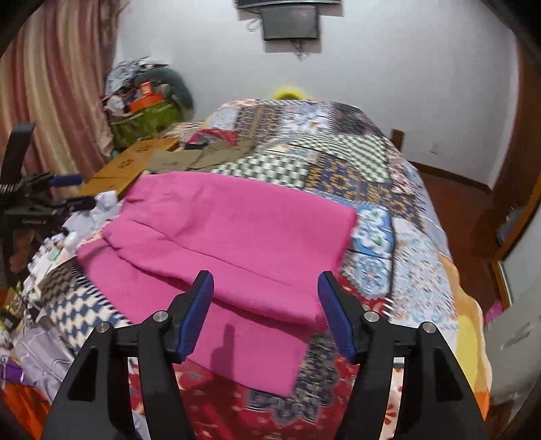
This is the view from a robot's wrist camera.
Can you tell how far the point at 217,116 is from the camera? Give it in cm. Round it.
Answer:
79 centimeters
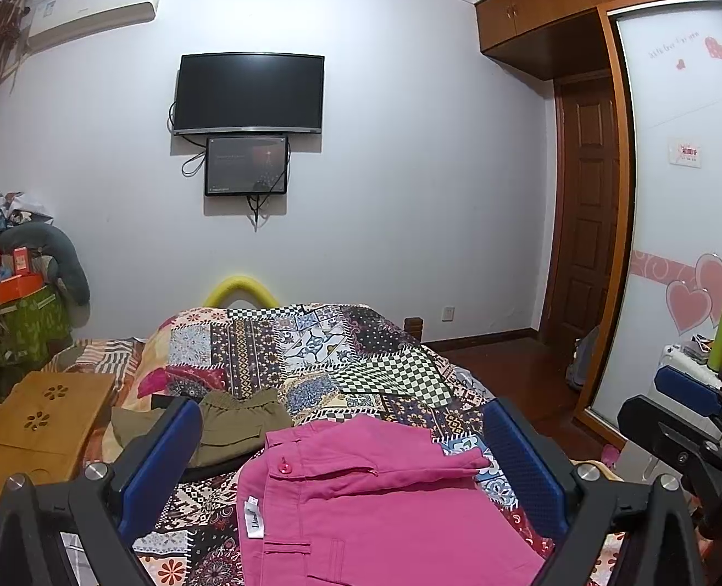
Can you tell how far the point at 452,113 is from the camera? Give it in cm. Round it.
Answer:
177 centimeters
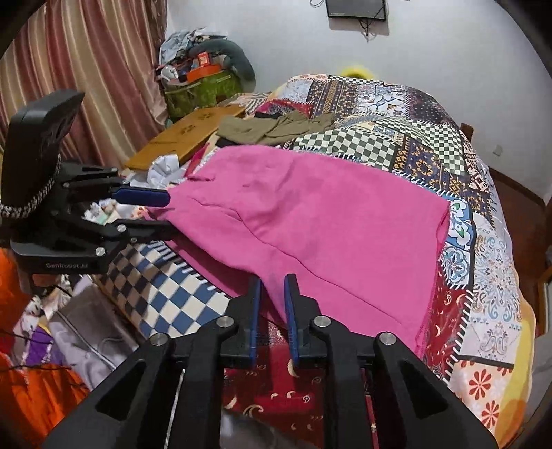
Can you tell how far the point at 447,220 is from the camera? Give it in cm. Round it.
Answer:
21 centimeters
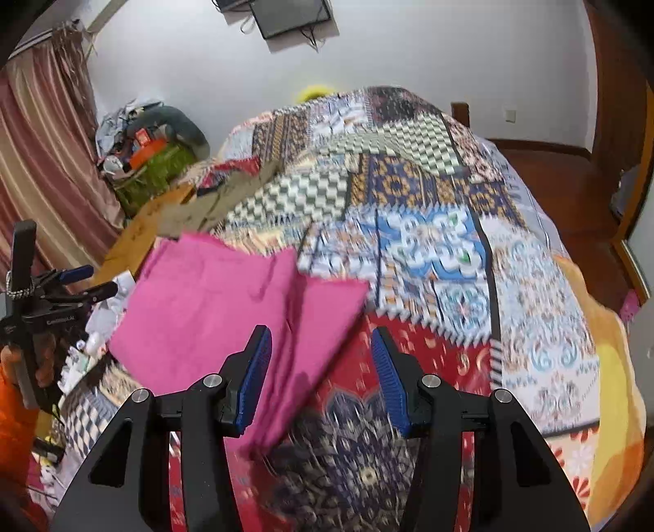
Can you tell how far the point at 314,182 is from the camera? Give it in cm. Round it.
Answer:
37 centimeters
